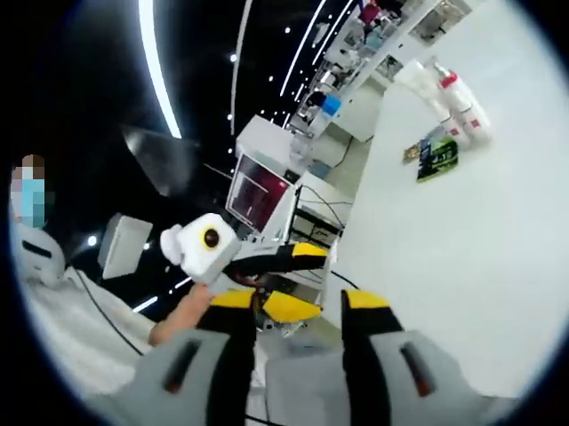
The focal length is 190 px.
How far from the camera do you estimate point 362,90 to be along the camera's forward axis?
2152 mm

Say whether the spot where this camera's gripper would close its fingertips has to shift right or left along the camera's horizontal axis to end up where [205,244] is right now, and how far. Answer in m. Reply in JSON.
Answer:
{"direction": "left", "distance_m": 0.113}

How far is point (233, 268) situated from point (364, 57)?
4.933 m

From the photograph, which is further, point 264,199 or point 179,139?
point 264,199

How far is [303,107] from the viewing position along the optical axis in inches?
193.66

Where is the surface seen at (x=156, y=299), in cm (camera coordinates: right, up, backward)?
(-389.6, -254.2, -355.9)

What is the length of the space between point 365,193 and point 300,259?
441 mm

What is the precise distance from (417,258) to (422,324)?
0.115m

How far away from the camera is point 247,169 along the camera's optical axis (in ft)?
2.268

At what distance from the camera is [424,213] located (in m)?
0.291

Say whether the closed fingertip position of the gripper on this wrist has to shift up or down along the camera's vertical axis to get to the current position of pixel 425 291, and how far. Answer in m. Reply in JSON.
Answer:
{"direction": "down", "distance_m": 0.070}

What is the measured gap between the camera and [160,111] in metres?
1.488

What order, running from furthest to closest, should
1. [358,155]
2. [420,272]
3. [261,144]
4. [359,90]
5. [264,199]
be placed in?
[261,144] > [358,155] > [359,90] > [264,199] > [420,272]

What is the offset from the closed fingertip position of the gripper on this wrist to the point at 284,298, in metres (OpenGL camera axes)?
(-0.023, -0.028, -0.028)

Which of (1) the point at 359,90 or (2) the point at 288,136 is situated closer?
(1) the point at 359,90

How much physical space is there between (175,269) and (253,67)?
5520 millimetres

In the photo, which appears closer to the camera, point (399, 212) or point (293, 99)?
point (399, 212)

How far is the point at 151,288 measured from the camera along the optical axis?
3.268 metres

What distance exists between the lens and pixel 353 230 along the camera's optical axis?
525 millimetres

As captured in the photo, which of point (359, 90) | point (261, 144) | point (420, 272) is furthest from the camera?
point (261, 144)

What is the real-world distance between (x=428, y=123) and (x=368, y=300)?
1.653ft

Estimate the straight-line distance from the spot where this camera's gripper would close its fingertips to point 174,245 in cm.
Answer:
16.1

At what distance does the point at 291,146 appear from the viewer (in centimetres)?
428.7

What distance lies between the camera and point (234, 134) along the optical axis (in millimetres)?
4425

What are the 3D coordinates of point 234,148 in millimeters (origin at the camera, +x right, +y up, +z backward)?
(-1787, 1662, -4835)

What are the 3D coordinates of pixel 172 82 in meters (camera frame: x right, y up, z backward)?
(-1.682, 1.693, -1.640)

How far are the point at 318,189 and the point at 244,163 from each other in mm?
1549
